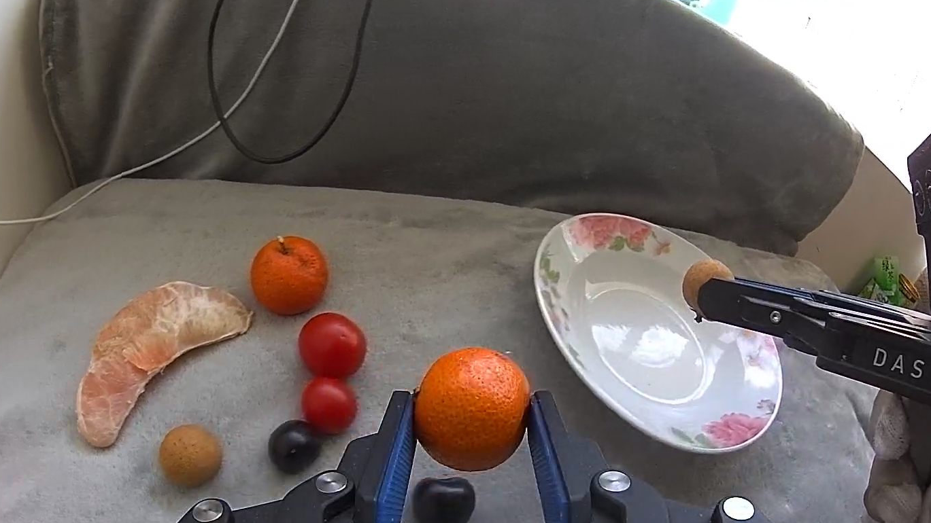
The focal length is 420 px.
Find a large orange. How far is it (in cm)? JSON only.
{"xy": [475, 394], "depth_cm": 10.2}
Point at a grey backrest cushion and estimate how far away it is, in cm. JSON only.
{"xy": [523, 75], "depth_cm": 26.0}
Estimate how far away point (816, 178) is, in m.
0.347
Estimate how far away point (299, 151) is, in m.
0.258
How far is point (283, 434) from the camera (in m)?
0.146
